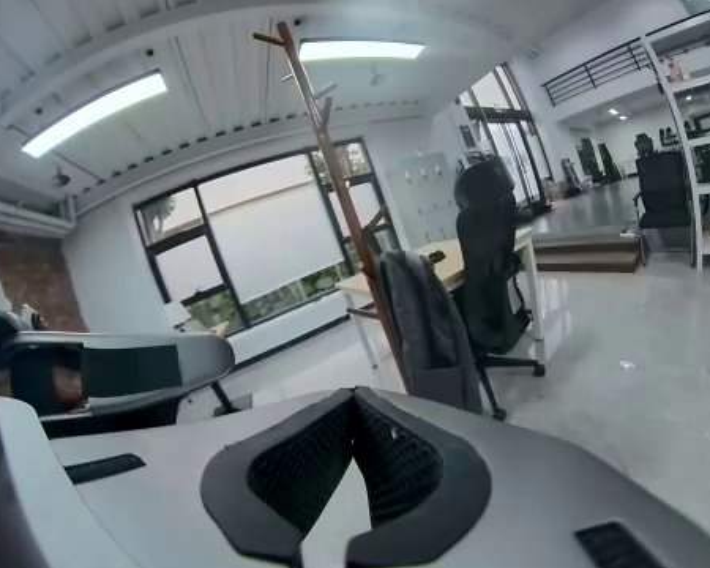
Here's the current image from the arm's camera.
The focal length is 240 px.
Prompt: How much farther away does the point at column 186, row 79 sit than the point at column 160, row 89 (metres)?
Response: 0.29 meters

Prompt: How much farther away does the point at column 511, row 74 sit than the point at column 374, row 127 (metres)?
Response: 0.54 meters

Prompt: Distance of the point at column 374, row 207 from the lens (metres)?
Response: 3.41 meters

Prompt: Tell me how far into the scene the point at column 270, row 243 sits, measured from the camera. (in metres)
Response: 2.96 meters

Prompt: What's the camera's distance to the point at column 164, row 160 (metres)?
Response: 2.11 meters

Prompt: Distance of the point at column 374, row 127 relative to the point at column 164, row 160 (metres)?
Response: 2.80 meters

Prompt: Could you work out the distance between the point at column 374, row 207 and the point at column 186, row 79 (metres)?
Response: 2.74 meters

